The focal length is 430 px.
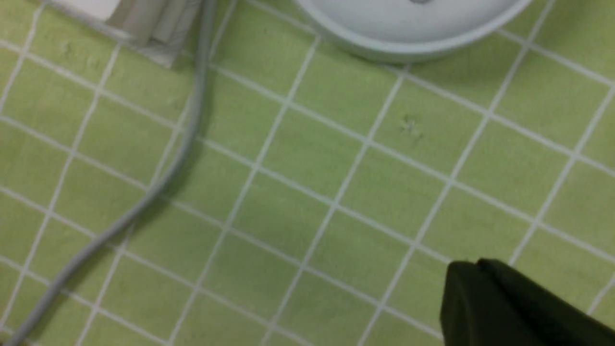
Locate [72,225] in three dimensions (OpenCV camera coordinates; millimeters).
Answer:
(-139, 26, 251)

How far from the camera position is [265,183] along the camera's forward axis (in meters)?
0.239

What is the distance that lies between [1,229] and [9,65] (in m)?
0.095

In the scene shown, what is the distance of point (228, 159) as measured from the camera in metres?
0.239

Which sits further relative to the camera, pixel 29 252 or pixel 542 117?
pixel 29 252

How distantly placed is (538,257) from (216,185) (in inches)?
6.96

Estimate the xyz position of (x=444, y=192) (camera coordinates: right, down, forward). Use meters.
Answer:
(0.068, 0.006, 0.232)

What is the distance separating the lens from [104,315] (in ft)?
0.835

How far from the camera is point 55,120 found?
24.4 cm

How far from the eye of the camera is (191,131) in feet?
0.770

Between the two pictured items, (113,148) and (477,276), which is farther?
(113,148)

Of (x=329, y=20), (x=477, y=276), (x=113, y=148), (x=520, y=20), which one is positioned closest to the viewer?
(x=477, y=276)

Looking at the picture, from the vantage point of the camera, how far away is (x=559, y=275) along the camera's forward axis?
231 mm

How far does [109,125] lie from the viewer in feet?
0.794

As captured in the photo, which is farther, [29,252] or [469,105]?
[29,252]

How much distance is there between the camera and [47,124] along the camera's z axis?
0.803 ft

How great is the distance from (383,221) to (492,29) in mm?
107

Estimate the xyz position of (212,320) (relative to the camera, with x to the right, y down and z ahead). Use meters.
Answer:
(-0.060, 0.080, 0.250)

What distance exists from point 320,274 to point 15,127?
19.1 cm

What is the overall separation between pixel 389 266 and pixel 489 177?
71 mm

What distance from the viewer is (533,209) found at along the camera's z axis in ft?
0.752

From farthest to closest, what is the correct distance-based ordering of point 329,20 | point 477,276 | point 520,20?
point 520,20 > point 329,20 > point 477,276

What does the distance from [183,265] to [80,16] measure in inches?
5.36
